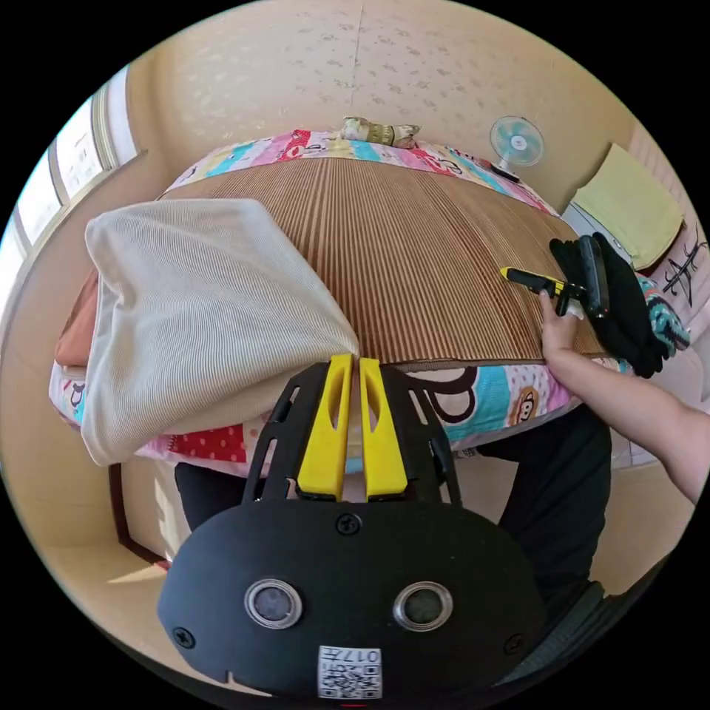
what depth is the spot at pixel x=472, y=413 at 25.9 centimetres or so.
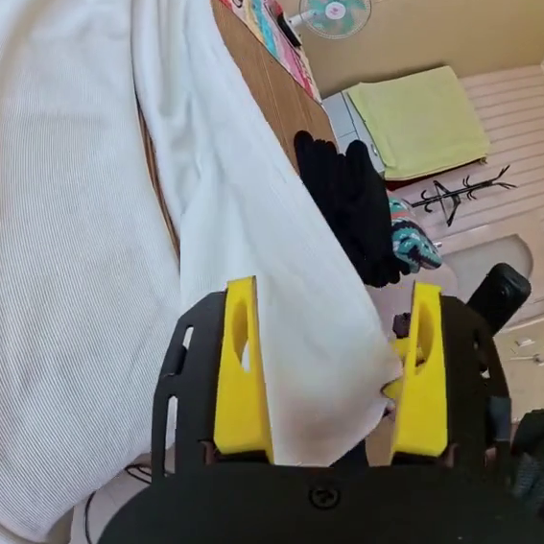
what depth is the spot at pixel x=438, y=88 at 166.3 centimetres or so.
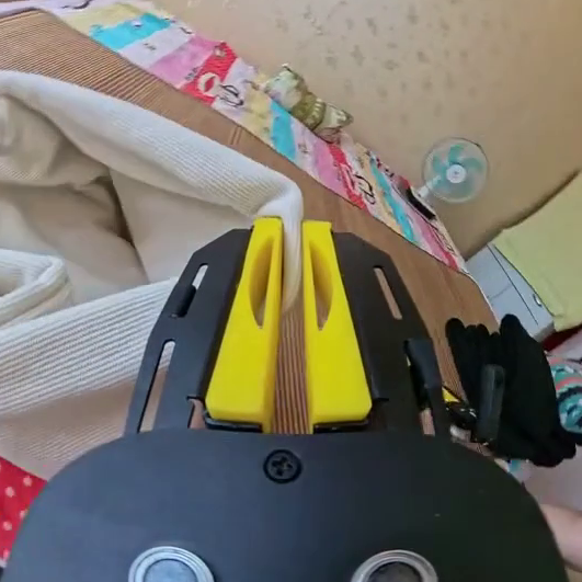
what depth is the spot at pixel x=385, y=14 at 102.7 centimetres or so.
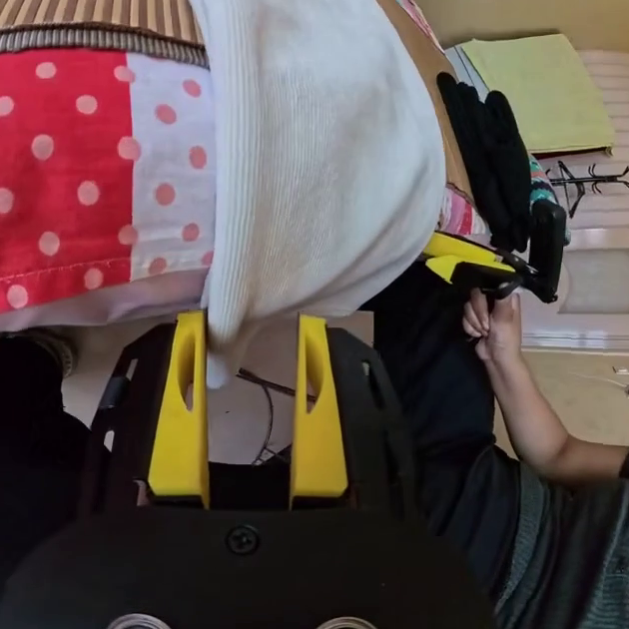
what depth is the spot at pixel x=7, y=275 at 5.4 centimetres or so.
